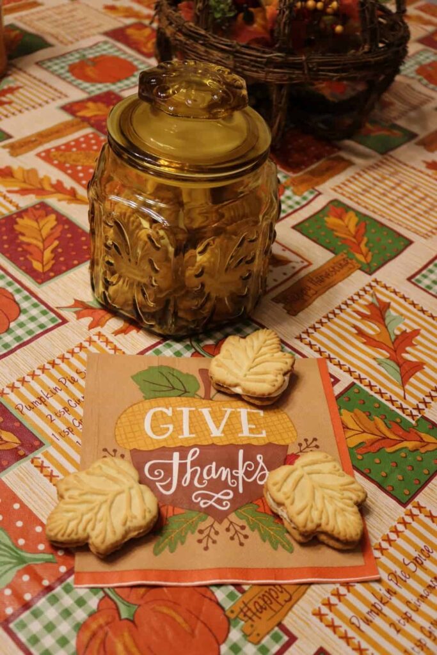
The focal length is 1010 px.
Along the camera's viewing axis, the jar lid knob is 604 millimetres out.
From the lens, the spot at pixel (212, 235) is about 611 millimetres away.
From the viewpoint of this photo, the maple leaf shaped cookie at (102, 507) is 541 millimetres away.
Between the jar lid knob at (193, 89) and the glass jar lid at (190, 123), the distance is 24 millimetres.
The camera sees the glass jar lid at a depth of 593 millimetres.
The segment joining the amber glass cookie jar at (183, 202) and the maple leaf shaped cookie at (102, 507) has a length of 185 millimetres.
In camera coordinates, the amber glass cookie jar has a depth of 599 millimetres.
